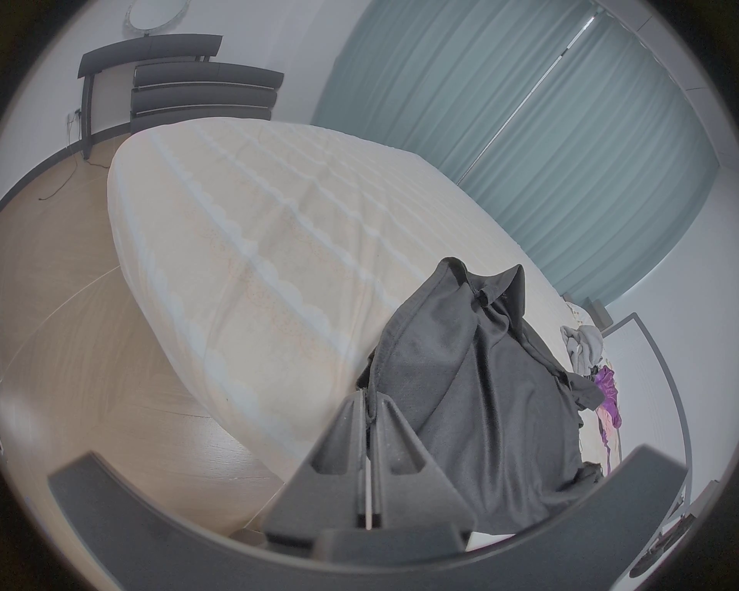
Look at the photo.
The z-distance from the camera to point 331,114 is 150.0 cm.
Seen from the camera, point 234,386 lies at a depth of 10.3 cm.
From where the picture was taken, point 202,272 is about 12.3 cm away.
Point 242,145 lies at a distance from point 311,142 of about 18.0 cm.
The camera is separated from point 514,423 by 16.3 cm.
In camera coordinates, point 242,145 has a depth of 23.9 cm.
In terms of distance to the camera, between point 418,273 and point 311,142 the larger belongs to point 311,142.
The vector from point 418,273 to point 514,423 has a length of 21.1 cm.
